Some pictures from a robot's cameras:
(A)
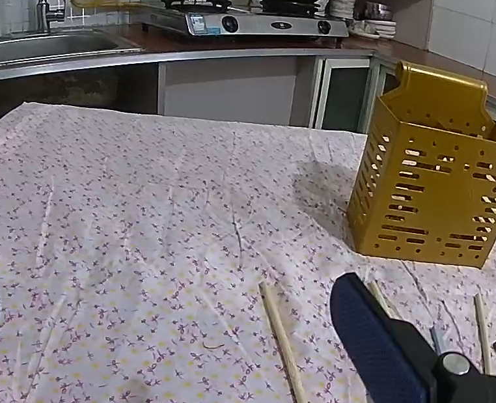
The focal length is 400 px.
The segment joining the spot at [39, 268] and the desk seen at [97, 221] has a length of 3.0 in.
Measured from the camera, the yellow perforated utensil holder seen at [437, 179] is 12.9 in away.
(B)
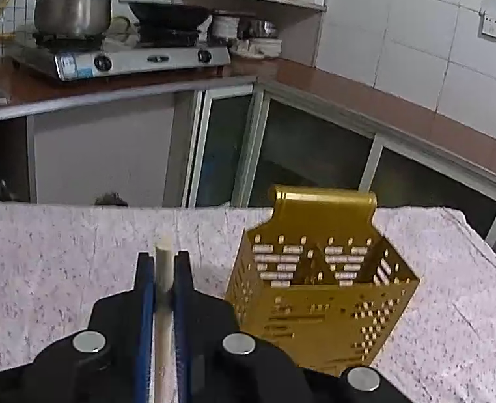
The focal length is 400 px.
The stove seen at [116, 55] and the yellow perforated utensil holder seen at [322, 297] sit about 39.4 in from each other.
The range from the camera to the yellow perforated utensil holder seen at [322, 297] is 12.1 in.
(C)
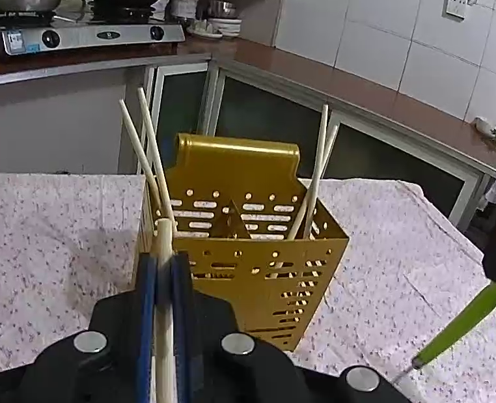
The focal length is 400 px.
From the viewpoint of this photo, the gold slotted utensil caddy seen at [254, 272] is 11.6 in away.
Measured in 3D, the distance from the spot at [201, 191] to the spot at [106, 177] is 10.2 in.
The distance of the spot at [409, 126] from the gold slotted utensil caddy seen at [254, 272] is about 41.4 in.
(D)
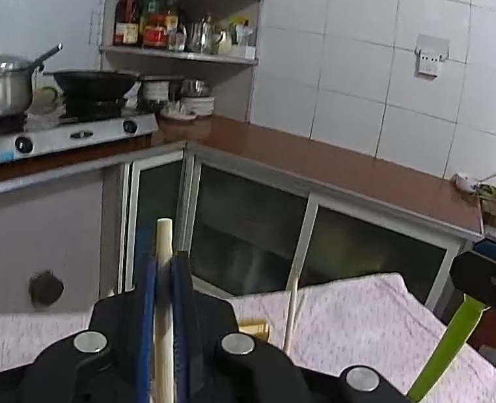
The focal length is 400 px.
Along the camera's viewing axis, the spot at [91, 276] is 54.7 in out.
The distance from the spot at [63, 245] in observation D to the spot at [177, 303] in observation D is 49.8 in.
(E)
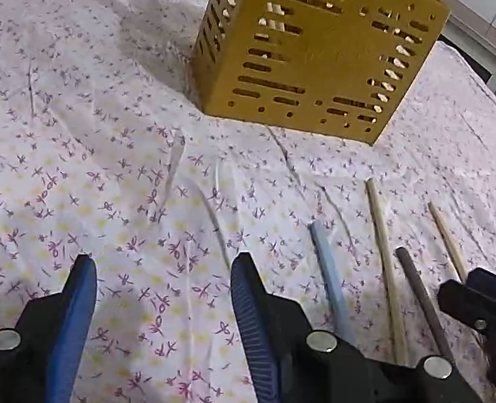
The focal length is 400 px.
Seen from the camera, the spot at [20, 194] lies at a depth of 6.8 in.
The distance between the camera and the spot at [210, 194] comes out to 8.7 in.
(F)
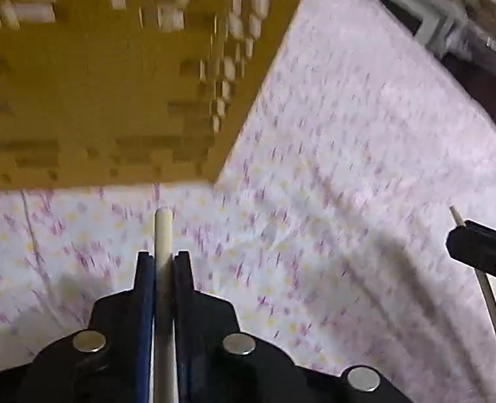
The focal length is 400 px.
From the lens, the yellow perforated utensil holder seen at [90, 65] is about 5.2 in away.
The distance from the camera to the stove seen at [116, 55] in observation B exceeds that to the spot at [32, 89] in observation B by 5.6 in.
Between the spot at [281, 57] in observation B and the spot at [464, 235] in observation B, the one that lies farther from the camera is the spot at [281, 57] in observation B.
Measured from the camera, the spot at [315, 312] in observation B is 12.3 in away.
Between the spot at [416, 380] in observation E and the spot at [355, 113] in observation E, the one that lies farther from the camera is the spot at [355, 113] in observation E.
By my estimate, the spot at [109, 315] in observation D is 3.4 in from the camera.
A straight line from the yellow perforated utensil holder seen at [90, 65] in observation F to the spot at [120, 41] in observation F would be 0.6 in long.
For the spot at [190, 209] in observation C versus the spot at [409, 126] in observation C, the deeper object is the spot at [409, 126] in observation C.
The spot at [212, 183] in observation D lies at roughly 61.4 in from the camera.
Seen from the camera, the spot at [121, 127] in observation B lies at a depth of 46.4 in.
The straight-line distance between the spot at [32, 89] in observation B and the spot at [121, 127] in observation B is 12.6 in.
